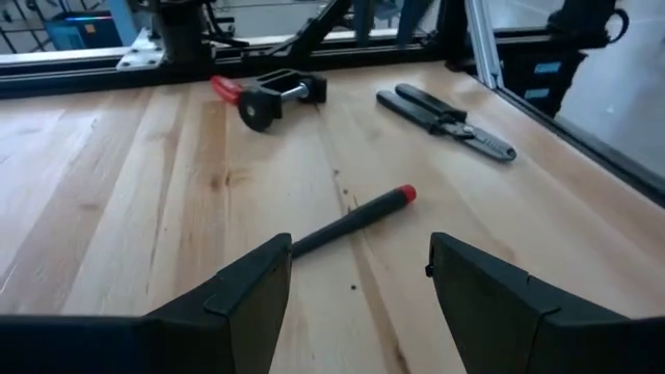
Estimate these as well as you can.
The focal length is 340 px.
The screwdriver @ (353, 220) sits 12cm from the gripper's fingertips.
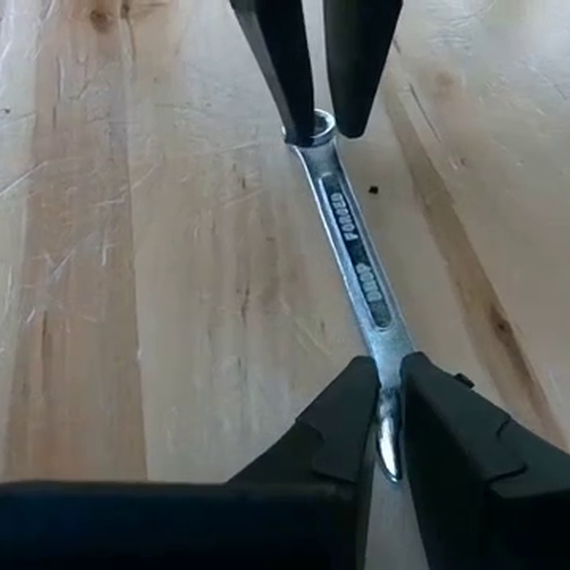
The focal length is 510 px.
The silver wrench @ (355, 252) sits 3cm from the gripper's fingertips.
